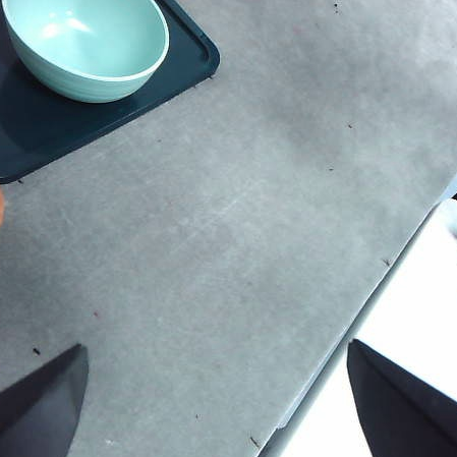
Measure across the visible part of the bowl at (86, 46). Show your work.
Physical span ≈ 10.8 cm
Edge pixels: (16, 51), (167, 51)
Apparent span = 167 − 16 = 151 px
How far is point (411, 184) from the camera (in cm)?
51.1
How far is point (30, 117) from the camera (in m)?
0.352
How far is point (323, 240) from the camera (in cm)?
42.4
